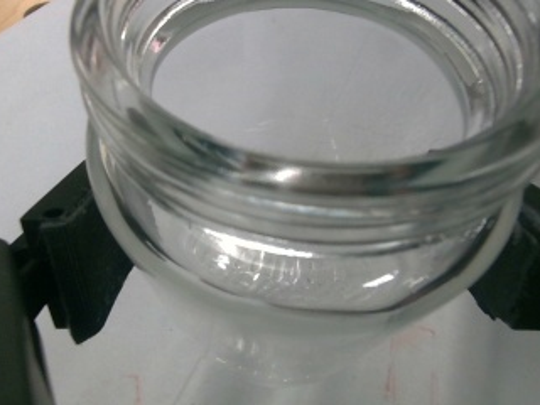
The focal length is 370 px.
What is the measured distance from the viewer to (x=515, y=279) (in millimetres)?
76

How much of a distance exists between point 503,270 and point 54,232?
0.093 m

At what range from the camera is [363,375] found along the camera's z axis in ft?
0.622

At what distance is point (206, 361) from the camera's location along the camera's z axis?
0.613ft

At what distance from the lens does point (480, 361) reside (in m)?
0.198

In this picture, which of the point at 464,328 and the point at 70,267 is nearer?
the point at 70,267

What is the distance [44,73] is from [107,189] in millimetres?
284

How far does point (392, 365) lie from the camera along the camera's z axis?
0.193 metres

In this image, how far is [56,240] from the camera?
0.069 meters

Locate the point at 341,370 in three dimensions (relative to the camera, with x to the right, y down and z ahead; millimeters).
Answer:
(37, 87, 190)

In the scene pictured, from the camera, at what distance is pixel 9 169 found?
242mm

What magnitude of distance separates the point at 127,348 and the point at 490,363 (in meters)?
0.193

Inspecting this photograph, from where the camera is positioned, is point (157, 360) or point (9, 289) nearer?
point (9, 289)

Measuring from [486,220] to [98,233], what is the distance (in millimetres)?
83

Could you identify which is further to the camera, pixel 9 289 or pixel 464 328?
pixel 464 328

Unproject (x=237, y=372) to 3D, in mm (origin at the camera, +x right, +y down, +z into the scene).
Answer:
(-17, 86, 185)

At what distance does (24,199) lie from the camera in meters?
0.230

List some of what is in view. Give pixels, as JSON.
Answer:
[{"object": "jar", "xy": [326, 167]}]
